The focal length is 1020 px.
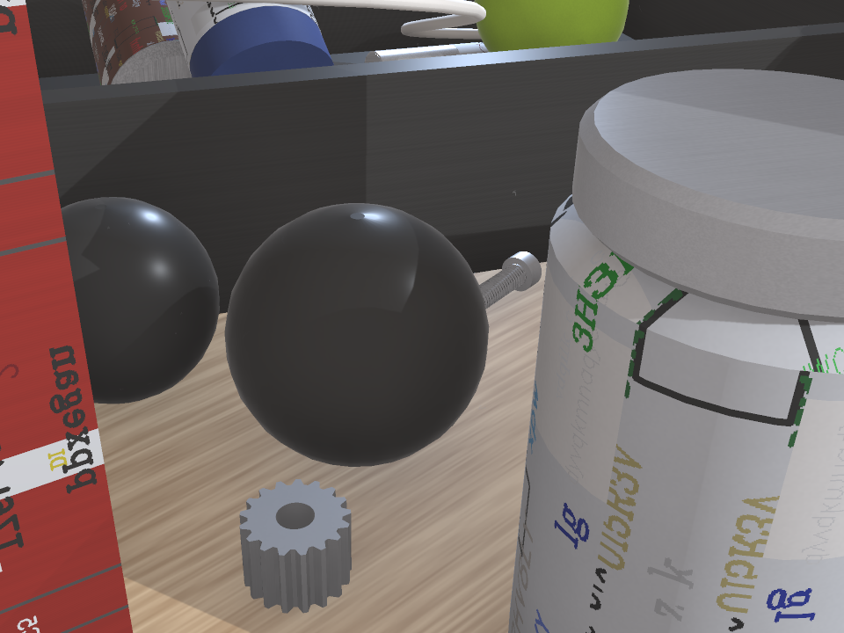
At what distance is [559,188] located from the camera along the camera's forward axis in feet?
1.16

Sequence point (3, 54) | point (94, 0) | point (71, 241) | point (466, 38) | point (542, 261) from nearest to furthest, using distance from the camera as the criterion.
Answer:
point (3, 54), point (71, 241), point (542, 261), point (94, 0), point (466, 38)

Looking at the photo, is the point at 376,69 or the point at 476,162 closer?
the point at 376,69

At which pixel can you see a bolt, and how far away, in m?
(512, 278), 0.339 m

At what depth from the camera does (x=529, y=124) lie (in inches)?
13.25

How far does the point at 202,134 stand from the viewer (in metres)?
0.30

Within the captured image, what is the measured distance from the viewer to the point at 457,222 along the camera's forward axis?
0.35 m

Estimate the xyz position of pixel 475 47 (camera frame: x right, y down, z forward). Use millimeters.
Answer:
(27, -135, 511)

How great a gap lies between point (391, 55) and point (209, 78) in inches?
7.75

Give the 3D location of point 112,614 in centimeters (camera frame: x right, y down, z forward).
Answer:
(-5.2, 5.0, 17.0)

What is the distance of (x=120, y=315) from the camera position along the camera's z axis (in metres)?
0.25

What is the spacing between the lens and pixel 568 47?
338mm

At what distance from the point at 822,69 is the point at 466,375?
211mm

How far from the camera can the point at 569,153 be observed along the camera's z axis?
1.142ft

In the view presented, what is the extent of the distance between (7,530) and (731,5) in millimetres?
465

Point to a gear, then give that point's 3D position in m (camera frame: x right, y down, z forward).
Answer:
[296, 554], at (-0.027, 0.051, 0.217)

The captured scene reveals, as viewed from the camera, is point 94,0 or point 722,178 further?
point 94,0

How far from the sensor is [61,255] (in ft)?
0.45

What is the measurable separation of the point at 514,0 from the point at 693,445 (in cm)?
36.6
